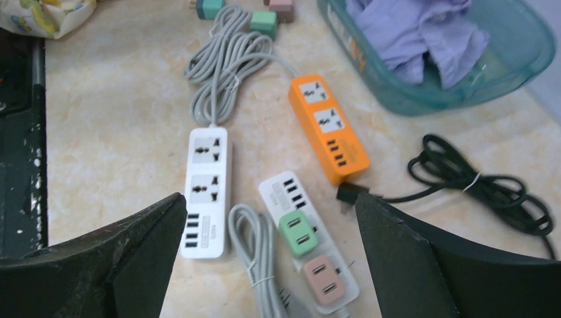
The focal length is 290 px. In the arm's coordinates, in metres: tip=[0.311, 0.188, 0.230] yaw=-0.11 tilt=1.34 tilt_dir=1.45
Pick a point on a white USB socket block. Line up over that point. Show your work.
White USB socket block: pixel (203, 243)
Going straight down, the gripper lands at: (269, 256)
Gap right in the image ≈ -0.073 m
Gap up in the image ≈ 0.013 m
Image right, in the arm's axes = (cos(yaw), sin(yaw)) = (cos(-0.11), sin(-0.11)) = (0.994, -0.110)
Image up, in the arm's axes = (-sin(yaw), cos(yaw)) = (0.110, 0.994)
Move = gap right × image right + gap up × image up = -0.073 × (0.994, -0.110) + 0.013 × (0.110, 0.994) = (-0.071, 0.021) m
Goal = tip + move = (0.311, 0.188) + (-0.071, 0.021) = (0.240, 0.209) m
Distance to move = √((-0.071)² + 0.021²) = 0.074 m
Lined up already (within 0.02 m)? 0.074 ≥ 0.02, so no
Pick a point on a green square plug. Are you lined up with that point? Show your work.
Green square plug: pixel (295, 228)
Going straight down, the gripper lands at: (269, 256)
Gap right in the image ≈ 0.024 m
Gap up in the image ≈ 0.019 m
Image right, in the arm's axes = (cos(yaw), sin(yaw)) = (cos(-0.11), sin(-0.11)) = (0.994, -0.110)
Image up, in the arm's axes = (-sin(yaw), cos(yaw)) = (0.110, 0.994)
Move = gap right × image right + gap up × image up = 0.024 × (0.994, -0.110) + 0.019 × (0.110, 0.994) = (0.026, 0.016) m
Goal = tip + move = (0.311, 0.188) + (0.026, 0.016) = (0.337, 0.204) m
Distance to move = √(0.026² + 0.016²) = 0.031 m
Lined up (within 0.02 m)? 0.031 ≥ 0.02, so no
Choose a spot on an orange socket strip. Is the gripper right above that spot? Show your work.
Orange socket strip: pixel (330, 132)
Going straight down, the gripper lands at: (269, 256)
Gap right in the image ≈ 0.075 m
Gap up in the image ≈ 0.149 m
Image right, in the arm's axes = (cos(yaw), sin(yaw)) = (cos(-0.11), sin(-0.11)) = (0.994, -0.110)
Image up, in the arm's axes = (-sin(yaw), cos(yaw)) = (0.110, 0.994)
Move = gap right × image right + gap up × image up = 0.075 × (0.994, -0.110) + 0.149 × (0.110, 0.994) = (0.091, 0.140) m
Goal = tip + move = (0.311, 0.188) + (0.091, 0.140) = (0.402, 0.328) m
Distance to move = √(0.091² + 0.140²) = 0.167 m
Lined up (within 0.02 m)? 0.167 ≥ 0.02, so no
